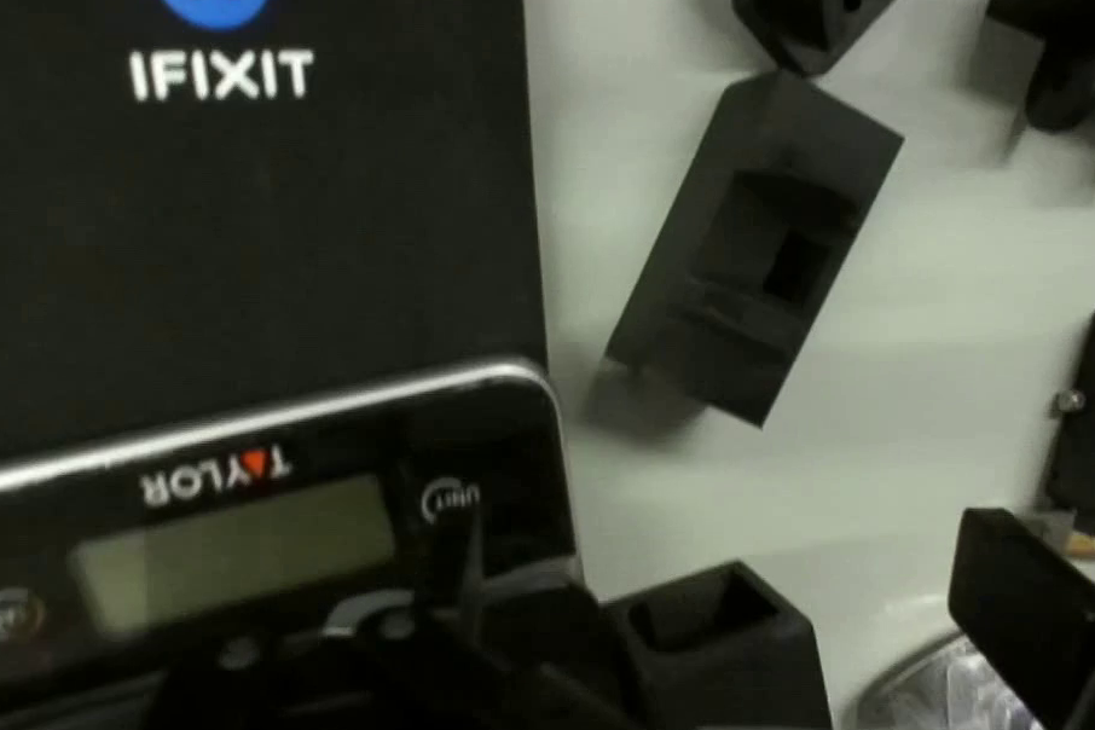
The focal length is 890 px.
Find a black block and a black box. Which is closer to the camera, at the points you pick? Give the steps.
Black block: at (788, 169), depth: about 20.0 cm
Black box: at (177, 172), depth: about 17.3 cm
Compare the depths: 17.3 < 20.0
Answer: black box
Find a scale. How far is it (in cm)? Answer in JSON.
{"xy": [25, 580], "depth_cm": 17.5}
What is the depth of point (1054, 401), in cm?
26.7
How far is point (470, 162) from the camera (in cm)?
19.2
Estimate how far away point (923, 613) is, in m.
0.274
